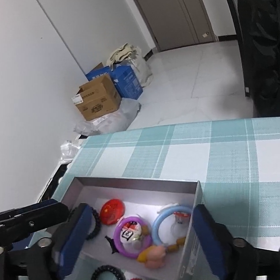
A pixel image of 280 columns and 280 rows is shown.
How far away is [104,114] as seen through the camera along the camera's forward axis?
1186mm

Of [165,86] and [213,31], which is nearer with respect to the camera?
[165,86]

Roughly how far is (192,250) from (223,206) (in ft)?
0.246

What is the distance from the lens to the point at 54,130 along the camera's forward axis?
1.077 meters

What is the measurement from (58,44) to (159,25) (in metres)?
1.560

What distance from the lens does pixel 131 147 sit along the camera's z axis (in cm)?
34.3

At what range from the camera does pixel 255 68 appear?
335mm

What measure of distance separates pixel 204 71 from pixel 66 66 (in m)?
1.111

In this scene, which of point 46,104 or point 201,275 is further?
point 46,104

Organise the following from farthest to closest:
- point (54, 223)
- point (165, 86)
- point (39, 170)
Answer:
point (165, 86) → point (39, 170) → point (54, 223)

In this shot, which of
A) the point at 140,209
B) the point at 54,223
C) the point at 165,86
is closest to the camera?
the point at 54,223

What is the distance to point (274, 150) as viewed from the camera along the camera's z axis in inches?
7.84

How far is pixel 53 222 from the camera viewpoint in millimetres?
130

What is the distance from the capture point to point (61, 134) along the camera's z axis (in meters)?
1.130

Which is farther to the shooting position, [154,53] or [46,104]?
[154,53]

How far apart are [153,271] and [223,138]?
21.8cm

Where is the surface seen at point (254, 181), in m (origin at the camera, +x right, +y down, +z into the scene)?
(0.144, 0.049, 0.185)

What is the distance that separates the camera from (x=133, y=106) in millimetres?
1235

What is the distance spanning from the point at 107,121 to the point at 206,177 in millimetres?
955

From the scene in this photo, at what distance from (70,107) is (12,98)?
44.5 cm

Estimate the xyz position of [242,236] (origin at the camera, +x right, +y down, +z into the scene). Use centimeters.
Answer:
(11.1, 10.0, 14.6)

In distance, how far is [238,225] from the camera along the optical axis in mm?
158

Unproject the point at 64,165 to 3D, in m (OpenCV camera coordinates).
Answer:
(-0.496, 0.162, 1.089)
